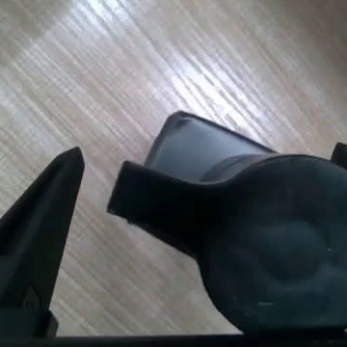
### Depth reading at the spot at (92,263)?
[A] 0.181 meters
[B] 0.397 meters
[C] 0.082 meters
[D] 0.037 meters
[A] 0.181 meters

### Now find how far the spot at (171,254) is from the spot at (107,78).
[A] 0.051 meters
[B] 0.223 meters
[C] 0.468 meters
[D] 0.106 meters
[D] 0.106 meters

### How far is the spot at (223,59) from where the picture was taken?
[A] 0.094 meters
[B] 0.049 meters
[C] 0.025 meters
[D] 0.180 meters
[D] 0.180 meters

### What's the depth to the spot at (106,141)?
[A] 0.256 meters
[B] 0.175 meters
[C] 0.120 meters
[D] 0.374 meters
[B] 0.175 meters

